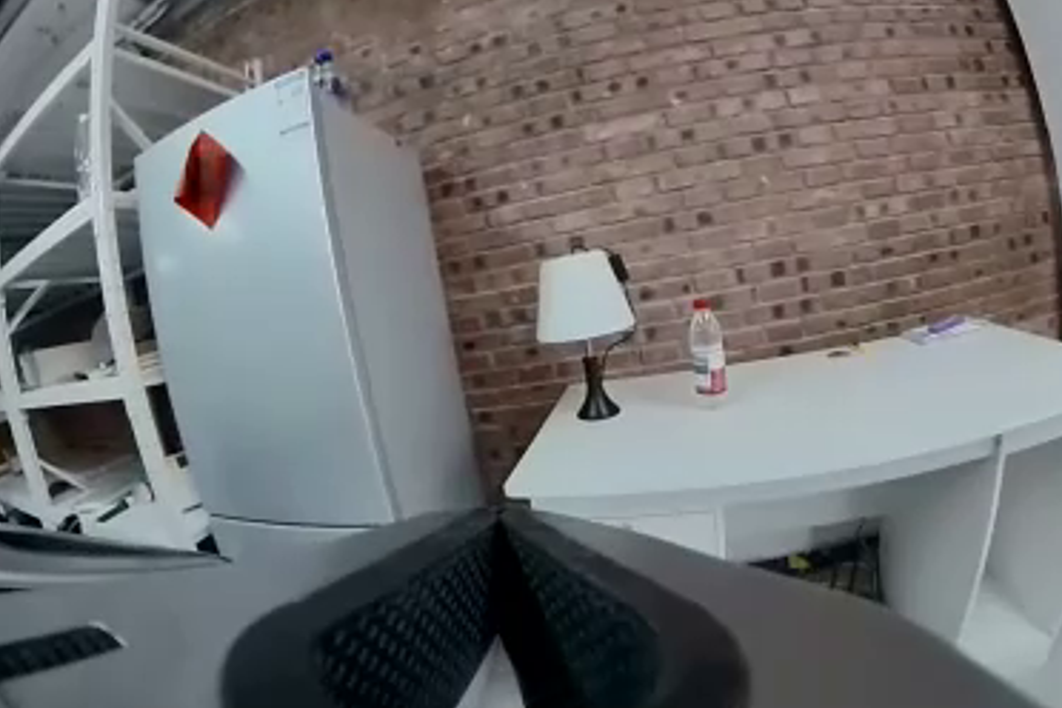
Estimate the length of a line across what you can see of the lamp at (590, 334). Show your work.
Actual size ≈ 17.2 cm
Edge pixels: (538, 334), (623, 334)
Size in pixels = 623 - 538 = 85 px
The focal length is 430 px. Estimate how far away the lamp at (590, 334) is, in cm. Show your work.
Distance from the camera = focal length × actual size / size in pixels = 430 × 17.2 / 85 = 87.0 cm
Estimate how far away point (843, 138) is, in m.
0.998
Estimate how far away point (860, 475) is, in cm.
49.7
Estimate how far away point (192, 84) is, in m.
1.076
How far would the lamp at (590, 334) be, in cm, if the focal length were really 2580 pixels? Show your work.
Distance from the camera = focal length × actual size / size in pixels = 2580 × 17.2 / 85 = 522.1 cm
